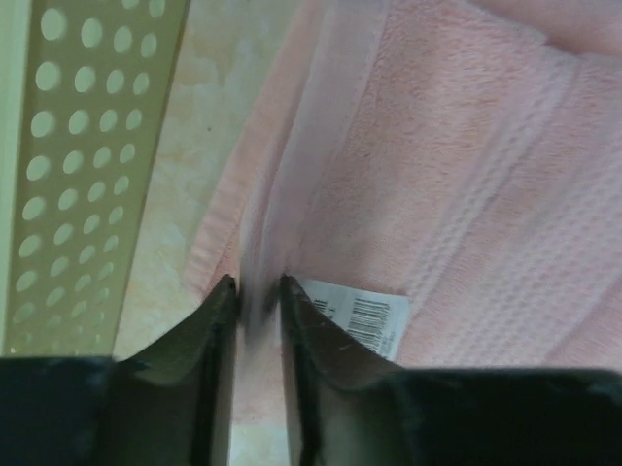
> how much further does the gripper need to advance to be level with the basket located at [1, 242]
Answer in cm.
0.6 cm
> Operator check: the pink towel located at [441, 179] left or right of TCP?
Right
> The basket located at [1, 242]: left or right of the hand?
Left
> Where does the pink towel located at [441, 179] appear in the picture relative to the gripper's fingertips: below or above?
Above
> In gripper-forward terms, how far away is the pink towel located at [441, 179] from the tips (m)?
0.032 m
